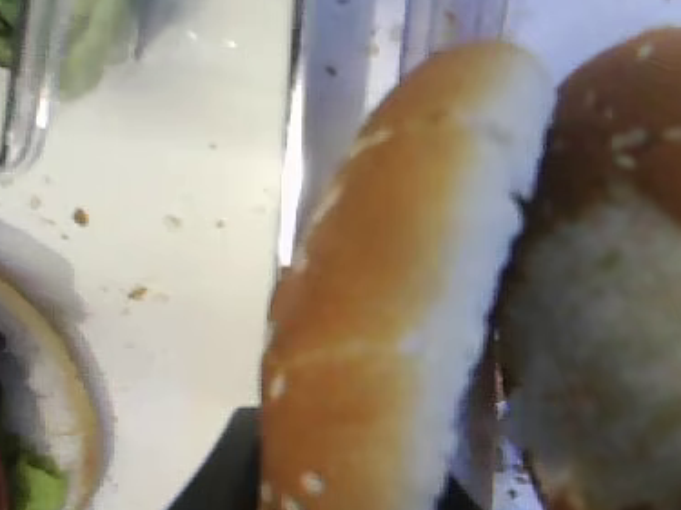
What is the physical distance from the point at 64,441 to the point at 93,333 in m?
0.026

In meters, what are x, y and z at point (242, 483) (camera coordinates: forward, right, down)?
(0.096, -0.011, 0.025)

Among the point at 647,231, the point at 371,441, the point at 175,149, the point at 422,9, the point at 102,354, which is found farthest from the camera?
the point at 102,354

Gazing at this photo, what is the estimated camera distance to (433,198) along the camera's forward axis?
0.079 meters

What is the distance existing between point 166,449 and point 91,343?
0.033m

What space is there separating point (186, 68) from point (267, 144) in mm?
23

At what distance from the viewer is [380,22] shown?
0.556ft

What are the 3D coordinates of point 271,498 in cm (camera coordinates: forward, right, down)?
(8.0, -0.6, 2.2)

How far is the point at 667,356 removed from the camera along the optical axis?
9.9 centimetres

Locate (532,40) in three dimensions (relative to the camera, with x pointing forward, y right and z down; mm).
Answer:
(164, 36, -40)

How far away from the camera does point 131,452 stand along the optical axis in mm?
226

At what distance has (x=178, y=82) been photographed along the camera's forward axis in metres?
0.182

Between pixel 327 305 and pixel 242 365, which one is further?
pixel 242 365

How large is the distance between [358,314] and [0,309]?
5.92 inches

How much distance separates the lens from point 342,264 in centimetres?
7.9

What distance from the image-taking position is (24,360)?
205 mm

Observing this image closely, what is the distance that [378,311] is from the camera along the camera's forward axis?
76mm

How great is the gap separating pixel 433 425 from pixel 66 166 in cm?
14.4

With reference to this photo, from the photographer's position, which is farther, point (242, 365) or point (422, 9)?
point (242, 365)

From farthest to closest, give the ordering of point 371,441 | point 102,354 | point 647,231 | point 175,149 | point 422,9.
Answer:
point 102,354
point 175,149
point 422,9
point 647,231
point 371,441

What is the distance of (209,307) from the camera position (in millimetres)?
203

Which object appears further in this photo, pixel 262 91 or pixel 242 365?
pixel 242 365
